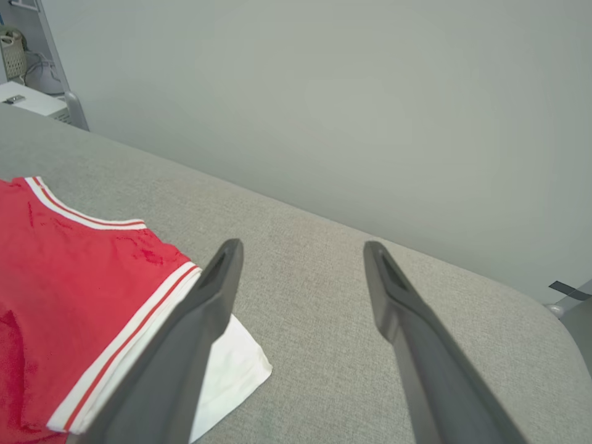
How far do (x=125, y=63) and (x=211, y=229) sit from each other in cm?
49.1

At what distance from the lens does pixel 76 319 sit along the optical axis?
0.23 metres

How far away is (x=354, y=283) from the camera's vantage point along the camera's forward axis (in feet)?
1.14

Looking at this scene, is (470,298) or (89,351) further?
(470,298)

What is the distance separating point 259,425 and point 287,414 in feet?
0.08

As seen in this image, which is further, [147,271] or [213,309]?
[147,271]

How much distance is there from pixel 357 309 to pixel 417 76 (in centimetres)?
31.7

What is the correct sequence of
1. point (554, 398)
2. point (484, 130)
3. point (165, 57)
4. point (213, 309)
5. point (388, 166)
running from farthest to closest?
point (165, 57)
point (388, 166)
point (484, 130)
point (554, 398)
point (213, 309)

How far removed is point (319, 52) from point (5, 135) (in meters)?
0.46

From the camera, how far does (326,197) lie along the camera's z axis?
0.60m

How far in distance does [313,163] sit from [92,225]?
37.1 cm

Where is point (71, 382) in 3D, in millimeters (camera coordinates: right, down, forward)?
(-153, 110, 199)

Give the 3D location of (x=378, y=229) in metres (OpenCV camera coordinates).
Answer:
(0.164, 0.016, 0.598)

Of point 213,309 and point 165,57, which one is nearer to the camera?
point 213,309

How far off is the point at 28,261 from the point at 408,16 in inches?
19.36

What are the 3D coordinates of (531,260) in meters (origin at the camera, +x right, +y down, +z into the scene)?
(0.399, 0.066, 0.507)

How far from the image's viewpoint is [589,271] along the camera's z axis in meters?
0.47

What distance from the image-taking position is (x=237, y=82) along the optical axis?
52.7 cm

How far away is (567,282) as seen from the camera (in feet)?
1.66

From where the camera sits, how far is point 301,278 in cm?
33.4

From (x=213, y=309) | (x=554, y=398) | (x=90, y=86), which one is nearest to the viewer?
(x=213, y=309)

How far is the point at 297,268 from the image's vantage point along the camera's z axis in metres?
0.34

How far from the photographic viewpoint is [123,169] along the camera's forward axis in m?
0.41
